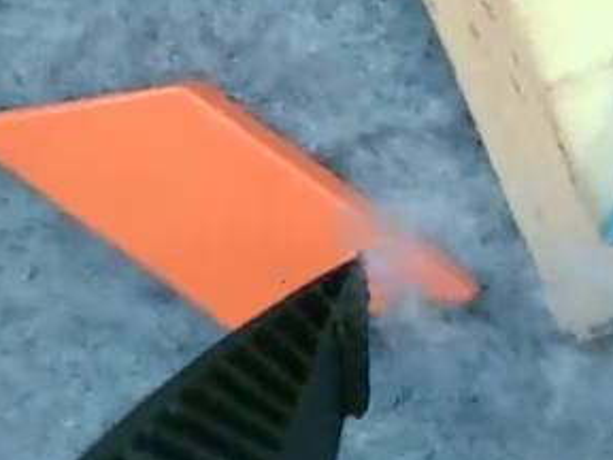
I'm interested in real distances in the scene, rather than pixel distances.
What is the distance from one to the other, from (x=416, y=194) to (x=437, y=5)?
1.05 inches

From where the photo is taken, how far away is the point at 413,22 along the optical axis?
127mm

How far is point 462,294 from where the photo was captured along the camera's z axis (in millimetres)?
131

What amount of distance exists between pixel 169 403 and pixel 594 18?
0.07 m

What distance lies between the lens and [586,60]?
0.12m

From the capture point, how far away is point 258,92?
0.14 m

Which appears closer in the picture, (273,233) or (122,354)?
(273,233)

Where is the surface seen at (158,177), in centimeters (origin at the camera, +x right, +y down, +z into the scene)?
(-2.0, -0.7, 13.2)

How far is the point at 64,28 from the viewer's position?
14.1 centimetres

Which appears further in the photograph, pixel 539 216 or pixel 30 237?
pixel 30 237

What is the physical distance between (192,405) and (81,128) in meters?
0.05

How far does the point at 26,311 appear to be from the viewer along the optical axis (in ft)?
0.51

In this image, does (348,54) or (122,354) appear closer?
(348,54)

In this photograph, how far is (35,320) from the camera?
15.4 centimetres

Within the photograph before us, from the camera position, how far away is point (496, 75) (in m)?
0.12

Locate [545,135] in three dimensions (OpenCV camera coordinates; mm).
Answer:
(31, -12, 122)

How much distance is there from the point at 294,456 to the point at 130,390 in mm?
55

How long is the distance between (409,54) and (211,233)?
0.04 m

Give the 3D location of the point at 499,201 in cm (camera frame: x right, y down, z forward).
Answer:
(2.6, -0.4, 13.0)

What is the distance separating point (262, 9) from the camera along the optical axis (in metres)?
0.13
